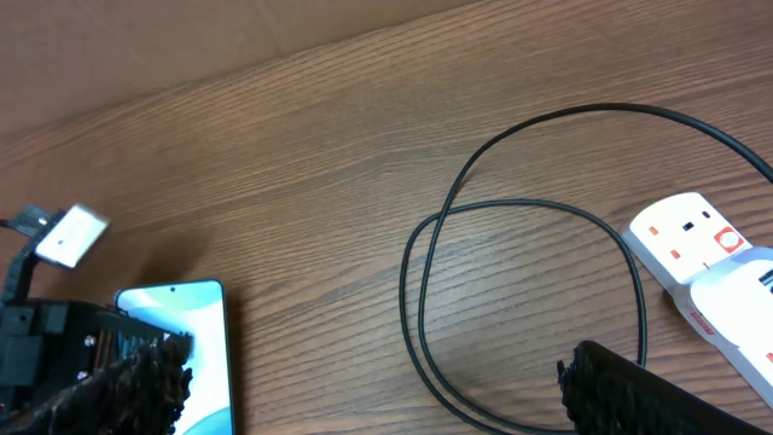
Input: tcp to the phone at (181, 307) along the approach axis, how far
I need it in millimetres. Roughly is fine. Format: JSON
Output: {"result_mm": 176}
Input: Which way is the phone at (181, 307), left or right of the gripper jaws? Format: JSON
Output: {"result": "left"}
